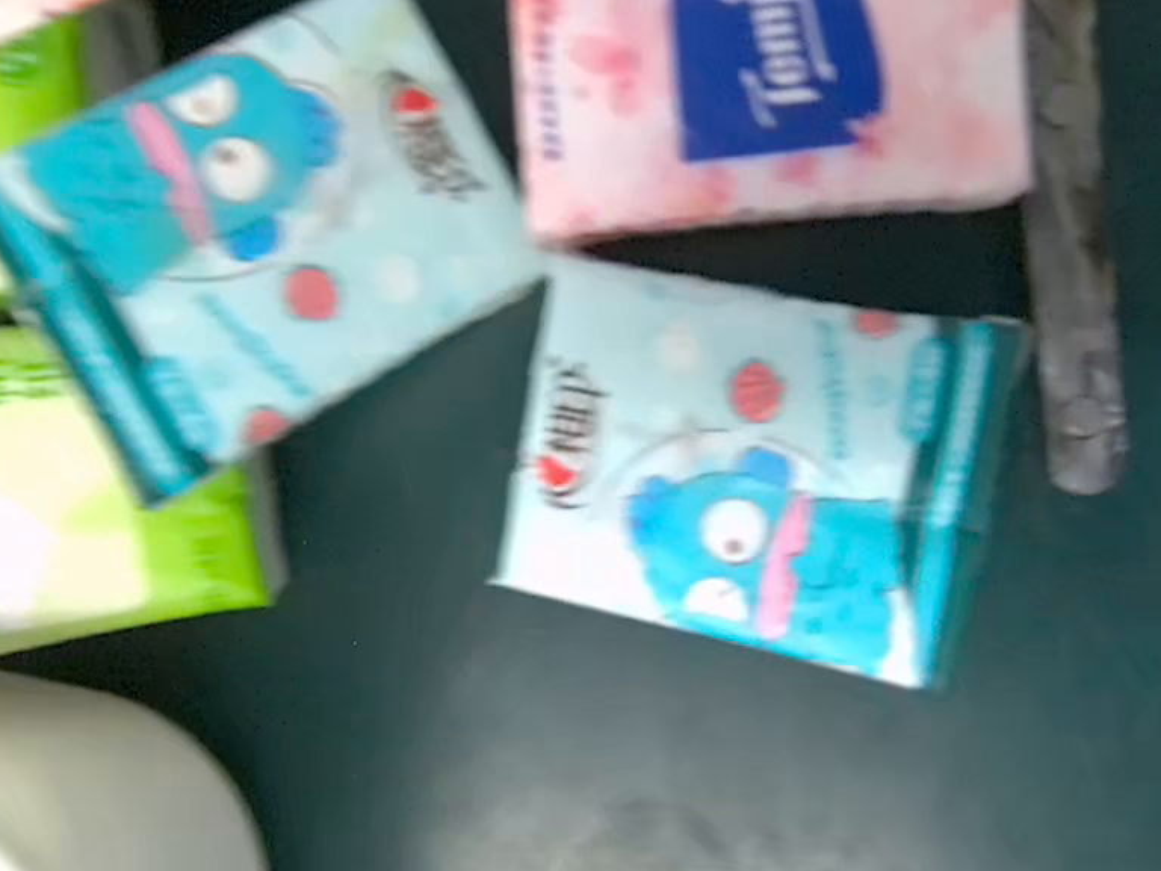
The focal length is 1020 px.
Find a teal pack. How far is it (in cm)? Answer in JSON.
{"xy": [759, 475], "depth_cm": 15.5}
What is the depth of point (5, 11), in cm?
16.4
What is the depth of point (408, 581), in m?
0.204
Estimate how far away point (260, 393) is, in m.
0.153
